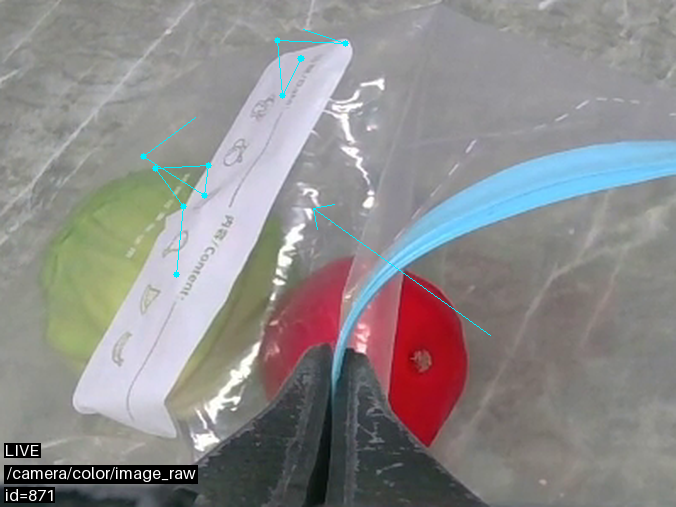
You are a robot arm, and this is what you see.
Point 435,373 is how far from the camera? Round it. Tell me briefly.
9 inches or so.
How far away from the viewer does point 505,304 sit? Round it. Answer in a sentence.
The camera is 14 inches from point 505,304.
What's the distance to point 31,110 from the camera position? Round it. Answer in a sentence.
The camera is 14 inches from point 31,110.
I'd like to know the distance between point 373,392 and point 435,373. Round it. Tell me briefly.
approx 5 inches
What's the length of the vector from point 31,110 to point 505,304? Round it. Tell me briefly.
~10 inches
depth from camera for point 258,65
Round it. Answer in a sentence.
Its depth is about 15 inches.
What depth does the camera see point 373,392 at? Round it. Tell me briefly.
5 inches or so.
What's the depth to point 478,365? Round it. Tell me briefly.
About 14 inches from the camera.
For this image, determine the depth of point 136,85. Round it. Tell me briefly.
Roughly 15 inches from the viewpoint.
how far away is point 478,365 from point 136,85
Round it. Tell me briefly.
Looks like 9 inches.
